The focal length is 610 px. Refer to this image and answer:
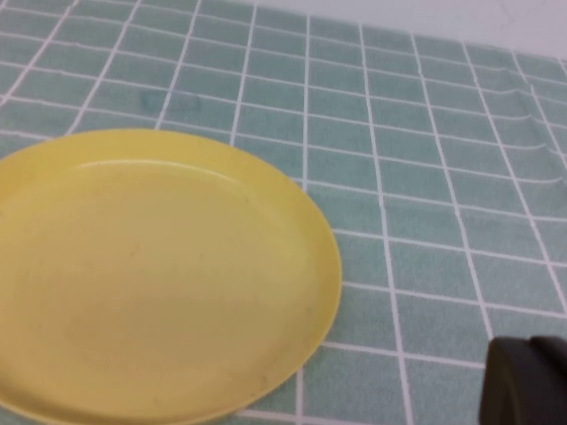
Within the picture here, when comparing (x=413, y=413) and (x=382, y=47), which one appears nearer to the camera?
(x=413, y=413)

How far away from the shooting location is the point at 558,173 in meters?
0.427

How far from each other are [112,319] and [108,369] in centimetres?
2.6

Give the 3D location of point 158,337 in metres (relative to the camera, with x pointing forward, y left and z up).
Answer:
(0.276, 0.056, -0.056)

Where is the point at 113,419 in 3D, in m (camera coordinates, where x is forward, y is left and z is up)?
(0.240, 0.066, -0.081)

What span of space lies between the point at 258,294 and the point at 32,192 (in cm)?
13.3

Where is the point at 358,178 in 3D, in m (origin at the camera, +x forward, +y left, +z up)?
(0.387, -0.047, 0.022)

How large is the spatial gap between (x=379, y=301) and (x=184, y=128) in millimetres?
169

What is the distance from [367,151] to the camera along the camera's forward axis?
40.8 cm

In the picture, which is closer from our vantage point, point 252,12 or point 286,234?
point 286,234

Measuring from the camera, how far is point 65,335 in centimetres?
26.9

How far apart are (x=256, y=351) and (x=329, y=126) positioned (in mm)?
193

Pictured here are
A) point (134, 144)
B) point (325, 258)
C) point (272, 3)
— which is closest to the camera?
point (325, 258)

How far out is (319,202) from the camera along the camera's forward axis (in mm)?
363

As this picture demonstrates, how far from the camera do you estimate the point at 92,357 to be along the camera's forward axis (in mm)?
263

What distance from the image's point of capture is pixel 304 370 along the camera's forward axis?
27.7 cm

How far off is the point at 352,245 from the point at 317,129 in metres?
0.107

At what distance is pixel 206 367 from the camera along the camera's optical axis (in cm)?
26.9

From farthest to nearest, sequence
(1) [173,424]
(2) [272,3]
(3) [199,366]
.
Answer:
(2) [272,3]
(3) [199,366]
(1) [173,424]

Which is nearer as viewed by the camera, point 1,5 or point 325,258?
point 325,258

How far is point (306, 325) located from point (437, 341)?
68 mm

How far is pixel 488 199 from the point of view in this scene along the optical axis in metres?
0.394

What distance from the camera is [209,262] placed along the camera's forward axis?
313 mm
